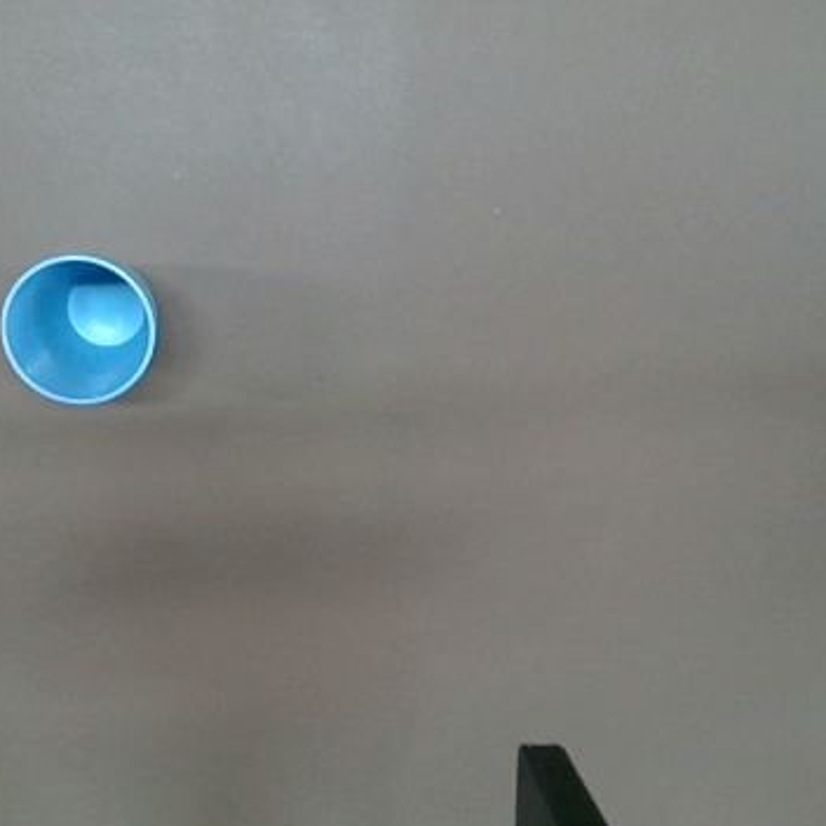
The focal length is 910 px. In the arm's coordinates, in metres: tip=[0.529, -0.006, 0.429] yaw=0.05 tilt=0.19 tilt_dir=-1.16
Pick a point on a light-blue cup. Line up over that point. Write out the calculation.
Light-blue cup: at (80, 310)
Spot straight below the gripper: (246, 341)
Gap right in the image ≈ -0.103 m
Gap up in the image ≈ 0.024 m
Image right, in the arm's axes = (cos(yaw), sin(yaw)) = (cos(0.05), sin(0.05)) = (0.999, 0.050)
Image up, in the arm's axes = (-sin(yaw), cos(yaw)) = (-0.050, 0.999)
Move = gap right × image right + gap up × image up = -0.103 × (0.999, 0.050) + 0.024 × (-0.050, 0.999) = (-0.104, 0.019) m
New position = tip + move = (0.529, -0.006) + (-0.104, 0.019) = (0.425, 0.013) m
Distance to move = √((-0.104)² + 0.019²) = 0.106 m
Lined up before moving (within 0.02 m)? 0.106 ≥ 0.02, so no
